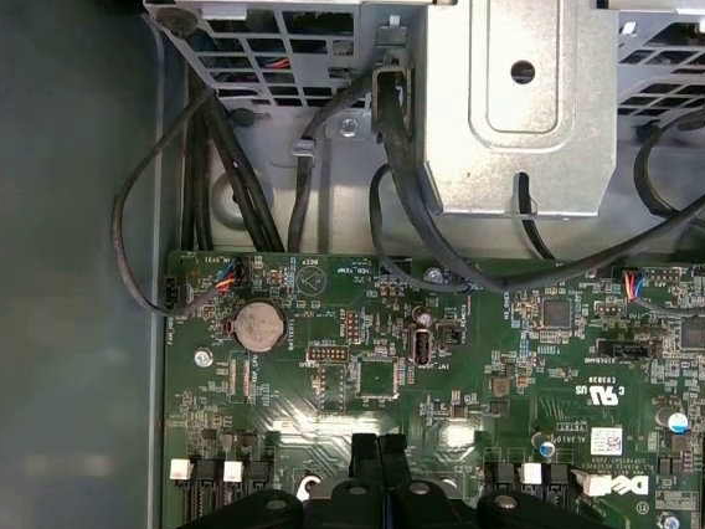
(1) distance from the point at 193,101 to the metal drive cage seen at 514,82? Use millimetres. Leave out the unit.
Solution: 122
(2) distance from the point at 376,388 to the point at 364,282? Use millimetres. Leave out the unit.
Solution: 44
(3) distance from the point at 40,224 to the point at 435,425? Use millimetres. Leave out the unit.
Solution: 159
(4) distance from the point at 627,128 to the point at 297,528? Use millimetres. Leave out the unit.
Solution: 215
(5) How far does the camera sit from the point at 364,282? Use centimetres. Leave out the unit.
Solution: 20.4
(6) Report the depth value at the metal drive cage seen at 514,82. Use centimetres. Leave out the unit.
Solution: 12.2
